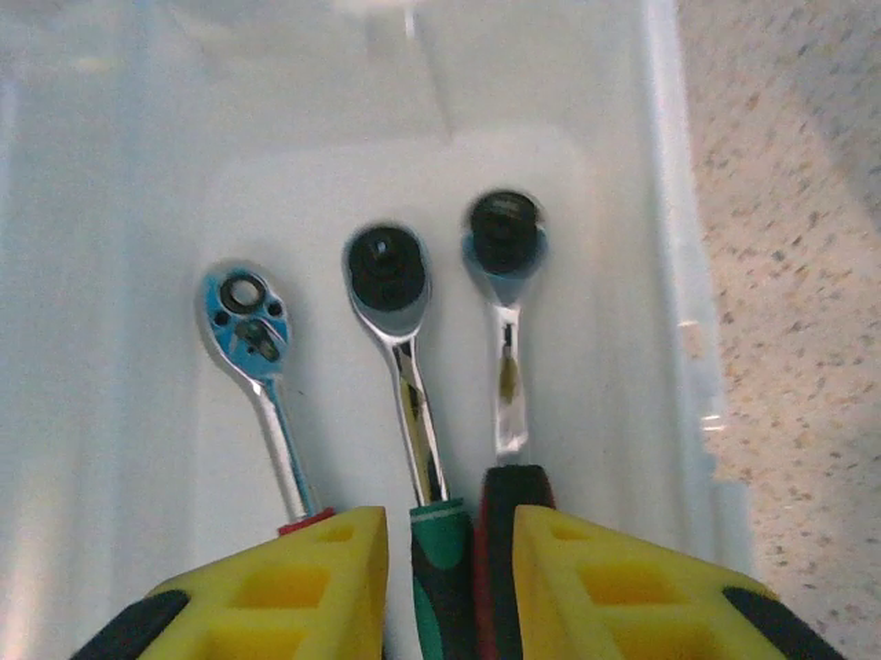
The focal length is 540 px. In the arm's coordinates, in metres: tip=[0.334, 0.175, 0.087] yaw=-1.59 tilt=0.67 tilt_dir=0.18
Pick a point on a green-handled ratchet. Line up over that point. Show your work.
Green-handled ratchet: at (413, 399)
Spot straight below the gripper: (481, 501)
Offset right in the picture ≈ -0.022 m
Offset up in the picture ≈ 0.030 m
Picture right, in the arm's axes = (cos(yaw), sin(yaw)) = (cos(-1.59), sin(-1.59)) = (-0.019, -1.000)
Picture up, in the arm's axes = (-sin(yaw), cos(yaw)) = (1.000, -0.019)
Move = offset right × picture right + offset up × picture up = -0.022 × (-0.019, -1.000) + 0.030 × (1.000, -0.019) = (0.030, 0.021) m
Goal = tip + move = (0.334, 0.175) + (0.030, 0.021) = (0.364, 0.196) m
Length of the move = √(0.030² + 0.021²) = 0.037 m
Lined up to begin with (within 0.02 m)? 0.037 ≥ 0.02, so no
